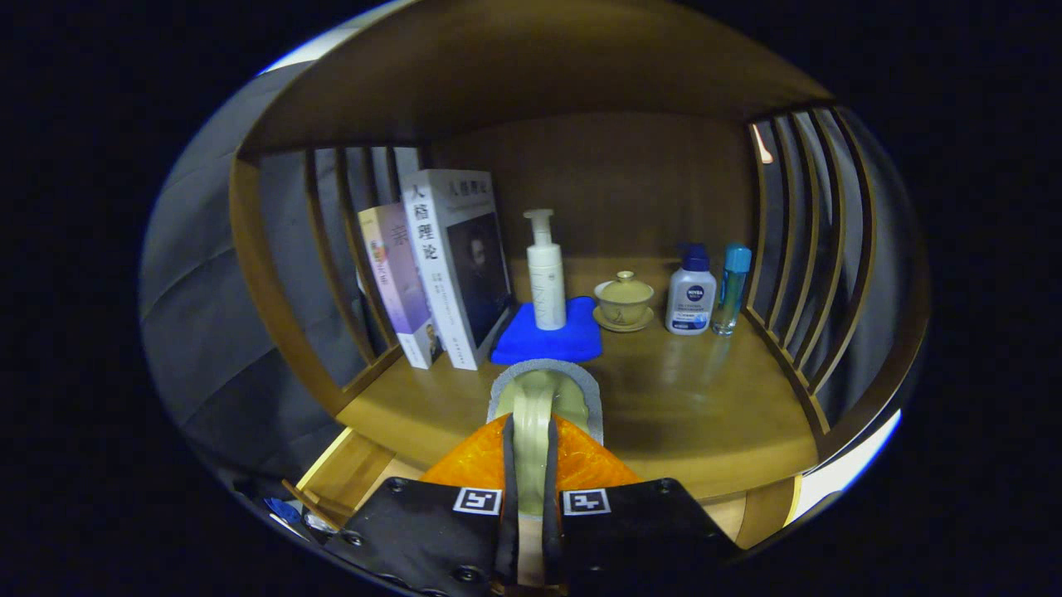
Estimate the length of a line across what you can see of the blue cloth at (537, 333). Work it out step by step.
Actual span ≈ 12.7 cm
Opposite edges: (500, 338), (598, 327)
Span in pixels = sqrt((598 - 500)^2 + (338 - 327)^2) = 99 px
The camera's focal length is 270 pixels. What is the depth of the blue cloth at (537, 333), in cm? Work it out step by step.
Depth = focal length * actual span / span in pixels = 270 * 12.7 / 99 = 34.6 cm
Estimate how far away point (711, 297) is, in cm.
30.0
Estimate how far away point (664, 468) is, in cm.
17.0
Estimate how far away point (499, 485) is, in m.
0.07
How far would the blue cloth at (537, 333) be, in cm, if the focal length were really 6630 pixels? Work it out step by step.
Depth = focal length * actual span / span in pixels = 6630 * 12.7 / 99 = 850.5 cm
